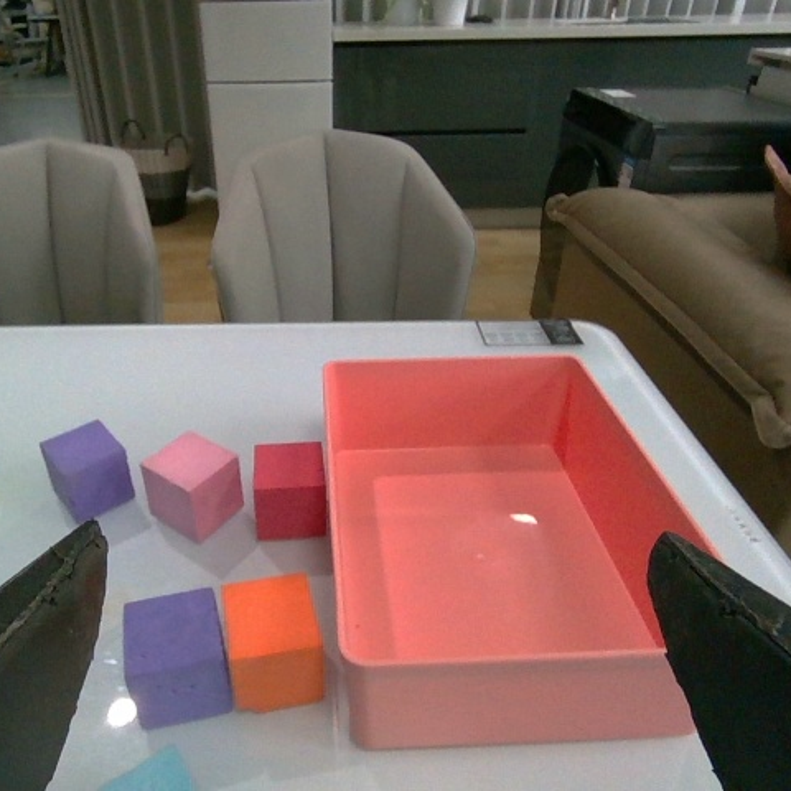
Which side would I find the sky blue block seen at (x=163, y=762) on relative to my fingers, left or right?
left
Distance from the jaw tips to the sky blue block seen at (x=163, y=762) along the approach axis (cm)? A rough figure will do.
16
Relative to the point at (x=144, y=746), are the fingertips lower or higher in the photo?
higher
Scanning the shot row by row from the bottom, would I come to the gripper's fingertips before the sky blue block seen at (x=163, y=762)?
no
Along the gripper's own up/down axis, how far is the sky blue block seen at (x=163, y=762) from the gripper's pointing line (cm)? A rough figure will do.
down by 32
